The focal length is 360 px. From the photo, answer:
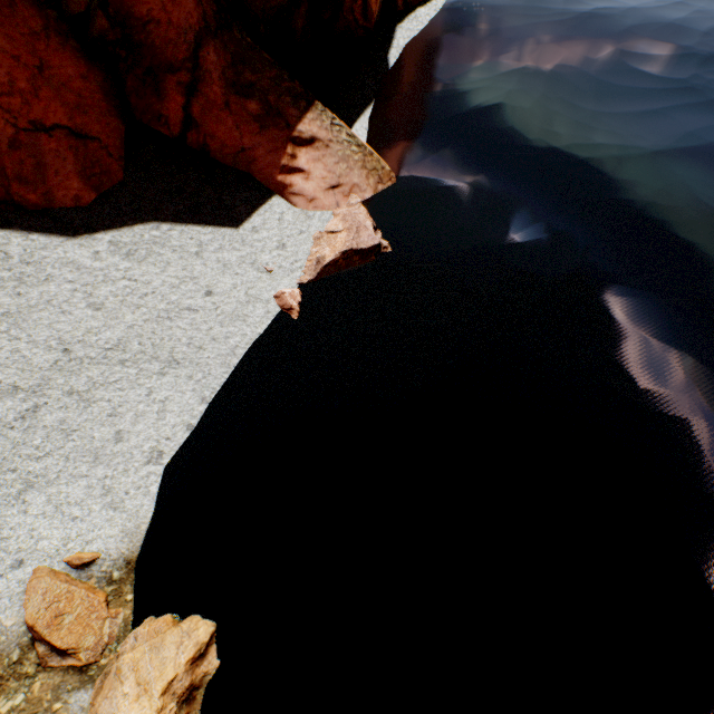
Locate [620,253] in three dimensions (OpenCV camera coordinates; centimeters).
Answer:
(700, -274, 947)

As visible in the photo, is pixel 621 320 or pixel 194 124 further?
pixel 194 124

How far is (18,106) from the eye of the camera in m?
8.03

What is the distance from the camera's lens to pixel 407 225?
10398 mm

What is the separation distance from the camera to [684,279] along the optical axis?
8.92 meters

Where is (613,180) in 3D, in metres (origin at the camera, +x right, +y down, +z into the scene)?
(7.90, -5.46, 11.02)

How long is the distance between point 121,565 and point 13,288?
6.08m

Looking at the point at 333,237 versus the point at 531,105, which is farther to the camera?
the point at 531,105

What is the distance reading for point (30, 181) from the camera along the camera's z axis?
802 cm

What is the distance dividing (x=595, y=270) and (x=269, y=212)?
8852mm

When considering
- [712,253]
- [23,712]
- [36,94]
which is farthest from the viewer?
[712,253]

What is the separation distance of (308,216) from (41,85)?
6684 mm

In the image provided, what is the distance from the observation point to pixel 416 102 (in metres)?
14.0

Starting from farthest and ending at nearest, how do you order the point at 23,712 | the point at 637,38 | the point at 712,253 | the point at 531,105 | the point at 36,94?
1. the point at 637,38
2. the point at 531,105
3. the point at 712,253
4. the point at 36,94
5. the point at 23,712

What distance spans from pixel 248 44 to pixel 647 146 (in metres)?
13.3

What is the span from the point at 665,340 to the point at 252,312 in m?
9.58

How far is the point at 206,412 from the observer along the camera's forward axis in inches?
299

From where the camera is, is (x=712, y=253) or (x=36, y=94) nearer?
(x=36, y=94)

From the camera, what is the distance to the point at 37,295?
758 centimetres

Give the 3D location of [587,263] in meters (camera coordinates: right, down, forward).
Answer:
(6.01, -2.43, 9.32)

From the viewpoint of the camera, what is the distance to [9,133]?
7.90 meters

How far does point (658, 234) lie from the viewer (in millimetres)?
9750

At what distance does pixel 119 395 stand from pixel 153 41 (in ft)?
30.9
